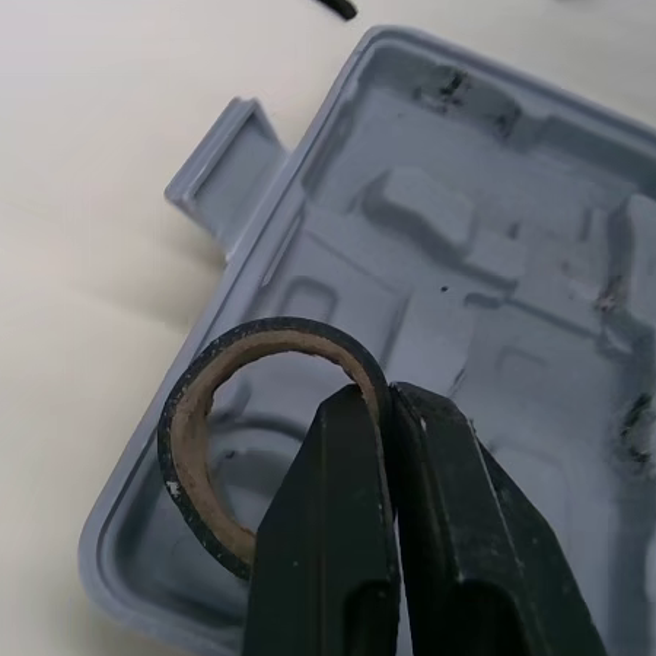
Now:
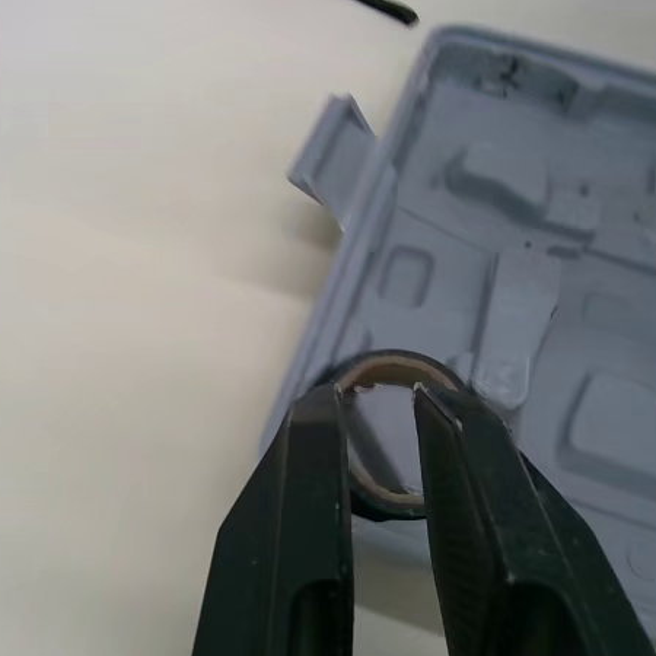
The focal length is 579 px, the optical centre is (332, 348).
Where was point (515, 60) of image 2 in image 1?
[457, 75]
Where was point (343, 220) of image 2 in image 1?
[229, 248]
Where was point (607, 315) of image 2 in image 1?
[520, 376]
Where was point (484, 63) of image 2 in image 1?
[424, 73]
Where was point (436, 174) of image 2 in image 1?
[354, 196]
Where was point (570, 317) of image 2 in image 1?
[480, 375]
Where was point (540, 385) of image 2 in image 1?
hidden
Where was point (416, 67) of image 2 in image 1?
[345, 71]
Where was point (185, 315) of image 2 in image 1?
[37, 340]
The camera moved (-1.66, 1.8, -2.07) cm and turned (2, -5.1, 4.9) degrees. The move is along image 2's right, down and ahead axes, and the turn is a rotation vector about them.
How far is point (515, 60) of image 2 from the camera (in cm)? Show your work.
Match in image 1: (457, 75)
Lens distortion: small
Without the rotation = (457, 75) rotated by (-2, 5.1, -4.9) degrees = (486, 82)
Parallax in x = 486 - 515 = -29 px
Pixels from centre = 486 - 332 = 154 px
Depth = (focal length * move right - pixels from centre * move ahead) / parallax = (579 * (-1.66) - 154 * (-2.07)) / (-29) = (-961.14 - (-318.78)) / (-29) = -642.36 / (-29) = 22.2 cm
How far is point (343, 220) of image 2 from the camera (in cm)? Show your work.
Match in image 1: (229, 248)
Lens distortion: small
Without the rotation = (229, 248) rotated by (-2, 5.1, -4.9) degrees = (275, 277)
Parallax in x = 275 - 343 = -68 px
Pixels from centre = 275 - 332 = -57 px
Depth = (focal length * move right - pixels from centre * move ahead) / parallax = (579 * (-1.66) - (-57) * (-2.07)) / (-68) = (-961.14 - 117.99) / (-68) = -1079.13 / (-68) = 15.9 cm
